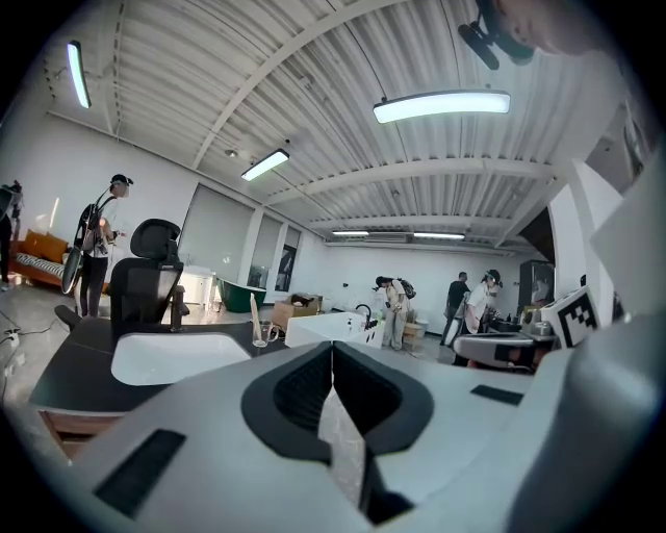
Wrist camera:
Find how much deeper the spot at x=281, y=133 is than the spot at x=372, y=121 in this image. 1.1 feet.
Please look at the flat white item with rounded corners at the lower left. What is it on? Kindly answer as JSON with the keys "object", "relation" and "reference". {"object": "flat white item with rounded corners", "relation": "on", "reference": "dark table"}
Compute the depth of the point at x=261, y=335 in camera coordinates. 1.9 feet.
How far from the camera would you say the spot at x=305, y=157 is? 7.3 feet.
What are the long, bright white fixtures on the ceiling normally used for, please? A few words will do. Lighting the room
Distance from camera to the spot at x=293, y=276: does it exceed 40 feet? No.
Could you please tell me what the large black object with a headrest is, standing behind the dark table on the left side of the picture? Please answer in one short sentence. It is a black office chair.
